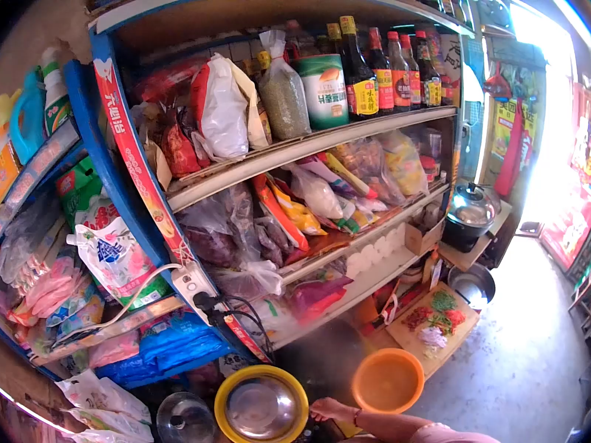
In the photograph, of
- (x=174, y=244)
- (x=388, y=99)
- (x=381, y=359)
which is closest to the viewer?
(x=174, y=244)

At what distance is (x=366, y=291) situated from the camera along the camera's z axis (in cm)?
84.7

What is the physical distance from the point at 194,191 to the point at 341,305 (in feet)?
2.235

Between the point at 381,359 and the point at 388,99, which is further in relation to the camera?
the point at 381,359

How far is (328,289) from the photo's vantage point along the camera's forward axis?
0.774 metres

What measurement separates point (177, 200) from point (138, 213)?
7.6 centimetres

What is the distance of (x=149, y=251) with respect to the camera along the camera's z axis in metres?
0.344

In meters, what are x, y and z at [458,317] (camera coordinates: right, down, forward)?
(0.828, 0.476, 0.853)

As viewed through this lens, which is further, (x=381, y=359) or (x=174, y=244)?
(x=381, y=359)

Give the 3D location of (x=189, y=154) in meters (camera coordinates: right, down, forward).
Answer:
(-0.191, -0.123, 0.371)

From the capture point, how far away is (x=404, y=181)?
2.273ft

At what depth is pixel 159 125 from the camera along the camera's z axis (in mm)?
385

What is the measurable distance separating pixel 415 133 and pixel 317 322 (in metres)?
0.831

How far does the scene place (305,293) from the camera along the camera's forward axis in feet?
2.435

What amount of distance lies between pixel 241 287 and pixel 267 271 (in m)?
0.075

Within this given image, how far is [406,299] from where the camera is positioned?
115.6 cm

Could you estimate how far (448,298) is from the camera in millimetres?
973

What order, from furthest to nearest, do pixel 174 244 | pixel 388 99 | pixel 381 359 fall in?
pixel 381 359 → pixel 388 99 → pixel 174 244

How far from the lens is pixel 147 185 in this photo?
299mm

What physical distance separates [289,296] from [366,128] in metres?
0.608

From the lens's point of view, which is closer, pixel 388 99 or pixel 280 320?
pixel 388 99

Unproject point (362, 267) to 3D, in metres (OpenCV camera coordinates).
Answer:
(0.282, 0.193, 0.923)

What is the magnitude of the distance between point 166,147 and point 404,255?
1.021 metres
